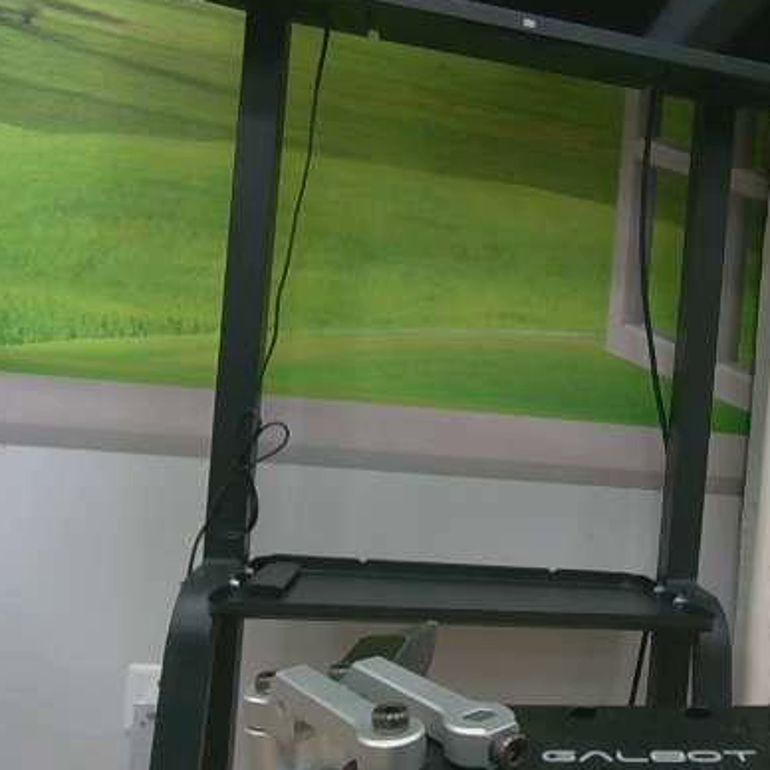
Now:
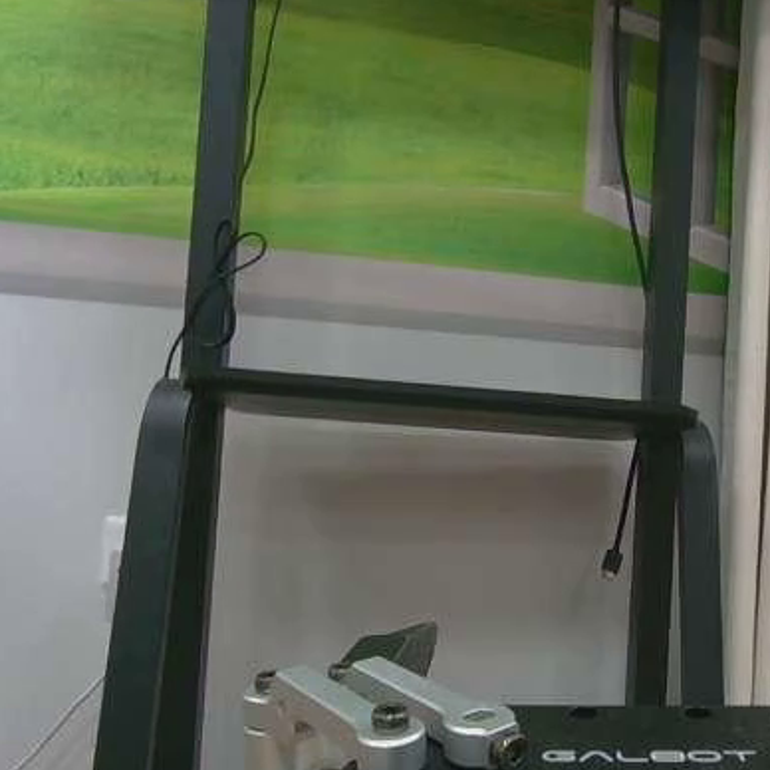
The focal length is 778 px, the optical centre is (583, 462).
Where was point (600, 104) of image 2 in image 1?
[625, 241]
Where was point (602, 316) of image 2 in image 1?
[621, 458]
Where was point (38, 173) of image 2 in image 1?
[63, 325]
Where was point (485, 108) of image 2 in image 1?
[509, 248]
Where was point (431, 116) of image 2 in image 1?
[454, 257]
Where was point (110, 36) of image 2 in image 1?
[133, 184]
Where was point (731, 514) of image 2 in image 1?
[744, 674]
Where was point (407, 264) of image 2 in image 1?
[428, 410]
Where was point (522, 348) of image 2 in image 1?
[541, 491]
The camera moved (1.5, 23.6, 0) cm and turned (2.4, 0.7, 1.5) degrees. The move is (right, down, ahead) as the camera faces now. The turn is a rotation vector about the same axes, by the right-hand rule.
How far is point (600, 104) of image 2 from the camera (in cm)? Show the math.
Match in image 1: (625, 241)
Lens distortion: small
Without the rotation = (625, 241) rotated by (-2.4, -0.7, -1.5) degrees = (610, 275)
Disparity in y = 275 - 104 = 171 px
Pixels from centre = 275 - 462 = -187 px
Depth = (focal length × move down - pixels from centre × move ahead) / disparity = (778 × 23.6 - (-187) × 0) / 171 = (18360.8 - 0) / 171 = 18360.8 / 171 = 107.4 cm
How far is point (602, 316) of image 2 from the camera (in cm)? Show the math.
Match in image 1: (621, 458)
Lens distortion: small
Without the rotation = (621, 458) rotated by (-2.4, -0.7, -1.5) degrees = (612, 490)
Disparity in y = 490 - 316 = 174 px
Pixels from centre = 490 - 462 = 28 px
Depth = (focal length × move down - pixels from centre × move ahead) / disparity = (778 × 23.6 - 28 × 0) / 174 = (18360.8 - 0) / 174 = 18360.8 / 174 = 105.5 cm
